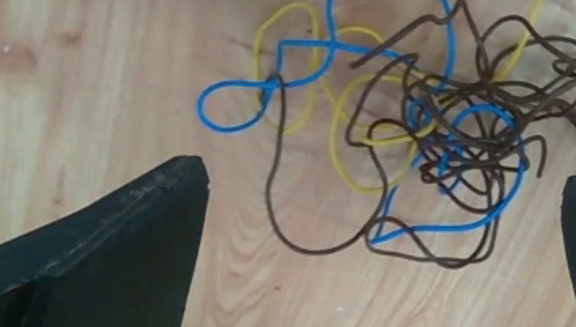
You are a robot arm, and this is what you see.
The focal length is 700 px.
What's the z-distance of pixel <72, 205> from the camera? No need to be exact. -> Maybe 32 cm.
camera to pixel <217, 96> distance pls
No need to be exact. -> About 28 cm.
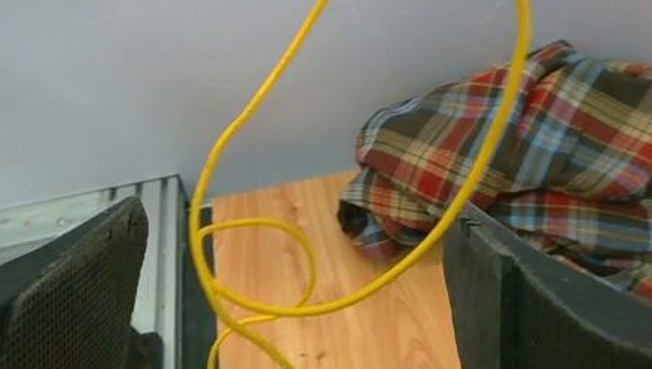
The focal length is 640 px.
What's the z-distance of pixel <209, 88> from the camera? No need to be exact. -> Maybe 67 cm.
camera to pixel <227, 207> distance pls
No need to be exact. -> About 70 cm.
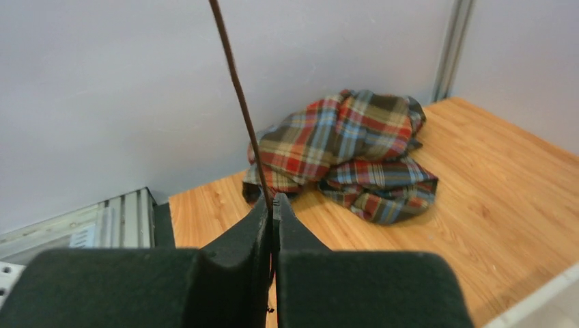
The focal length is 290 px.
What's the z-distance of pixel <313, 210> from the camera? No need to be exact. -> Maybe 49 cm.
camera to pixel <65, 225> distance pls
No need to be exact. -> About 52 cm.
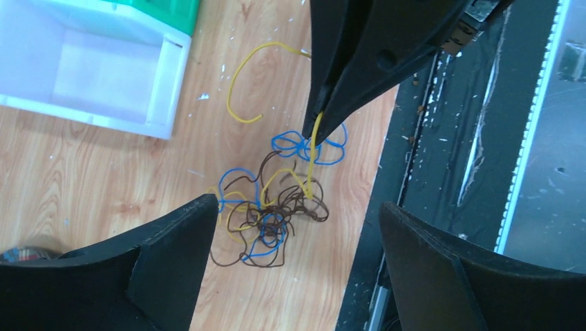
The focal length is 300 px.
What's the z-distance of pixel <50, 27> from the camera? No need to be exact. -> Maybe 34 cm.
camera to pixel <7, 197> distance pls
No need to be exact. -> About 37 cm.
